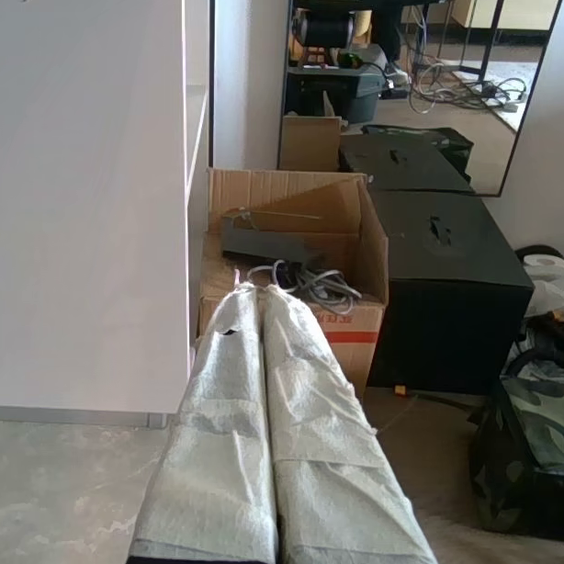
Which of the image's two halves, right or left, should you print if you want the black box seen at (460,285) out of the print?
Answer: left
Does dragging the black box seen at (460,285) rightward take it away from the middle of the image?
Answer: yes
